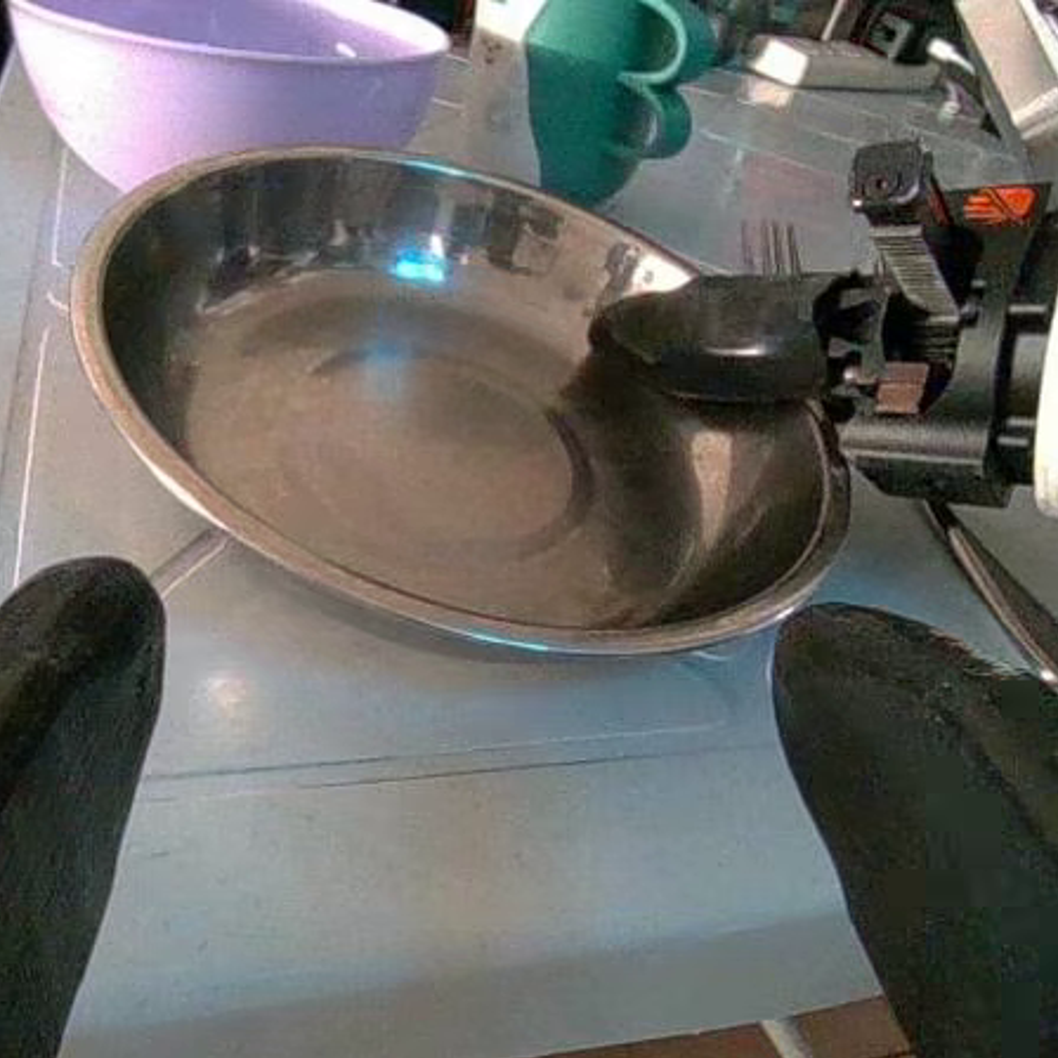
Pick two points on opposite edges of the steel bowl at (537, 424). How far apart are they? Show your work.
Physical size: about 15.0 cm
Edge pixels: (74, 283), (846, 518)
Size in pixels = sqrt((846 - 74)^2 + (518 - 283)^2) = 807 px
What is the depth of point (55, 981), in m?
0.074
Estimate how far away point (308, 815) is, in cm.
14.2
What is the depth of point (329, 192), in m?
0.248
